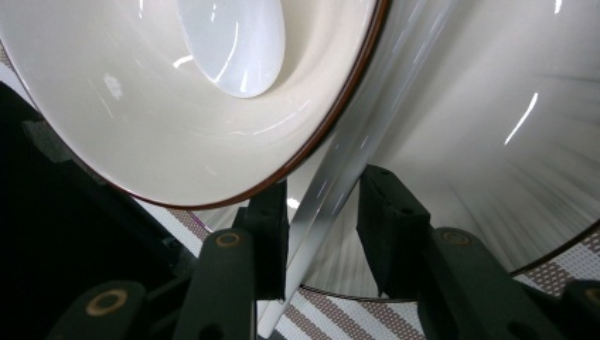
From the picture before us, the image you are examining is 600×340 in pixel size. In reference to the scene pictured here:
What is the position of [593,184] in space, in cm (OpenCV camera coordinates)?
(7.9, 0.4, 8.3)

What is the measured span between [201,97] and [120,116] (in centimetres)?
2.9

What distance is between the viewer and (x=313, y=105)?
0.106 metres

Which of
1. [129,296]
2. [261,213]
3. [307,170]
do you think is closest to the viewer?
[129,296]

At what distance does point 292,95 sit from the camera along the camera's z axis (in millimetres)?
112

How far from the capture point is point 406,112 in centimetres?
11.5

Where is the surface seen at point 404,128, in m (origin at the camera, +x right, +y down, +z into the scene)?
(0.040, -0.016, 0.117)

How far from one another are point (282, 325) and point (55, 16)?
7.09 inches

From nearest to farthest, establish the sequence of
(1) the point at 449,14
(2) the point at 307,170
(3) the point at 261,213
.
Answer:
(3) the point at 261,213, (1) the point at 449,14, (2) the point at 307,170

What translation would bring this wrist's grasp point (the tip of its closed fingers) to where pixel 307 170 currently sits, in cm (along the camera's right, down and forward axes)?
(-0.6, -0.7, 2.5)

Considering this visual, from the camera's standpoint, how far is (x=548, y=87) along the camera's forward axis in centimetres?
9.1

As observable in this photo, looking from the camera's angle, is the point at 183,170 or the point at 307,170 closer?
the point at 183,170

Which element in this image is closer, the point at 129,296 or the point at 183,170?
the point at 129,296

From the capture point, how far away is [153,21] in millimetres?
111

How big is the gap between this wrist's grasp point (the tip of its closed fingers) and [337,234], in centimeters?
3.5

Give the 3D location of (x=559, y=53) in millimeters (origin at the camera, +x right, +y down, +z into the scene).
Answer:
(75, -34, 88)

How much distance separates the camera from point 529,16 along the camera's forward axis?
3.55 inches

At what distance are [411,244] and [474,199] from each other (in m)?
0.051

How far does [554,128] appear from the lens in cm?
9.1

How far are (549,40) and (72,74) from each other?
0.483 ft

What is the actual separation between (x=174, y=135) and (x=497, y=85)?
11.0cm

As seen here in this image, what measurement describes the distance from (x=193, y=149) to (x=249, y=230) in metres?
0.045

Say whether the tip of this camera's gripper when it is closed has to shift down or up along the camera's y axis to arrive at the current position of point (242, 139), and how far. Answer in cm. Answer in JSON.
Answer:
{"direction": "up", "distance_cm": 1.8}

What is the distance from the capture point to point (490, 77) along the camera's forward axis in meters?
0.100

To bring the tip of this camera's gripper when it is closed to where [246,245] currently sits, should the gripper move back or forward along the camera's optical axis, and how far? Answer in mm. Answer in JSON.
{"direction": "back", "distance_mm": 46}

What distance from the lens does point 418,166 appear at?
0.119 metres

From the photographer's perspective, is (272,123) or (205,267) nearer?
(205,267)
